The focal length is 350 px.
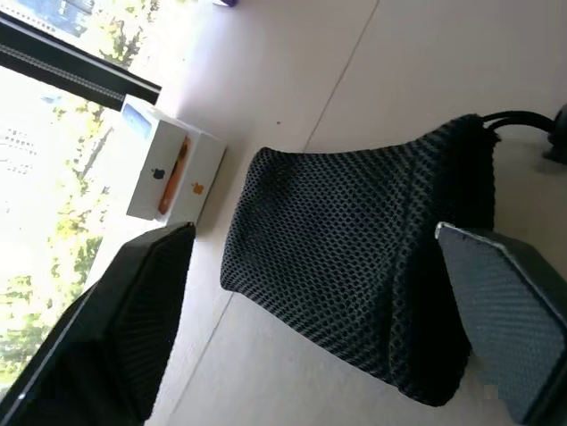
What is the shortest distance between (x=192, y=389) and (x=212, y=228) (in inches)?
4.84

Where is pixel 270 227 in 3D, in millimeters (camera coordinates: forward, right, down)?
(207, -8, 8)

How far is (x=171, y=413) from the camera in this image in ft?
0.87

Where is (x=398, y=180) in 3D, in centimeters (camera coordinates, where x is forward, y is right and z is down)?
(13.9, 4.6, -1.3)

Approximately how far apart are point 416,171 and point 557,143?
0.04 m

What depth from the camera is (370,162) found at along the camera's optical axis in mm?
159

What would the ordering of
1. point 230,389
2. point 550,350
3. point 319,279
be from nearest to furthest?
point 550,350 → point 319,279 → point 230,389

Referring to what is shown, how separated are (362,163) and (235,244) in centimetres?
10.2

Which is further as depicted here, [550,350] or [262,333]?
[262,333]

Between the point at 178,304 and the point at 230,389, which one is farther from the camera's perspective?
the point at 230,389

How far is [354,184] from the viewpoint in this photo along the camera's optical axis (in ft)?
0.53

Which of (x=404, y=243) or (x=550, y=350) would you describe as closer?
(x=550, y=350)

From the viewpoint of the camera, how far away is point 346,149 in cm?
19.9

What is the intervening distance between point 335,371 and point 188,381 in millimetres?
142

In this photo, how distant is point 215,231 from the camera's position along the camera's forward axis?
0.946ft

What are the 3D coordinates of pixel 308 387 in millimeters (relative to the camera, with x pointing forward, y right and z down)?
(174, 12, 87)

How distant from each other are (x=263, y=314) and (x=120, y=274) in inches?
6.21

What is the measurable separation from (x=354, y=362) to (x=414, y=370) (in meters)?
0.03

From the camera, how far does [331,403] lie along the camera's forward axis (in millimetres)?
161

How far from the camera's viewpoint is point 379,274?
132mm

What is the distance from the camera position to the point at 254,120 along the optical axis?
0.29 meters

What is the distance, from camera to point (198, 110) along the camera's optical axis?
392 millimetres

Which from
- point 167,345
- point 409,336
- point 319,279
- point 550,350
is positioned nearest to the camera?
point 550,350
